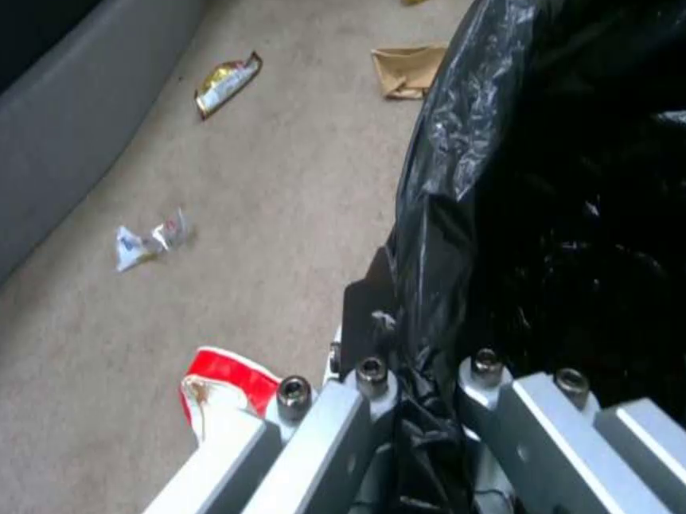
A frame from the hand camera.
Operator: Next, the distance between pixel x=360, y=239 and the red-white wrapper at x=229, y=379. In inches, please. Reply in plain English.
Robot: Best guess: 10.9 inches.
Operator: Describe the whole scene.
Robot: Several pieces of litter, including crumpled wrappers and a brown paper-like piece, lie on a beige floor. A shiny black plastic bag fills much of the right side, and a grey surface is at the upper left. Metal gripper parts with bolts reach in from the bottom edge.
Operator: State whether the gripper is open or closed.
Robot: It looks open.
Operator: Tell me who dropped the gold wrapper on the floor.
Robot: Can't tell from the photo.
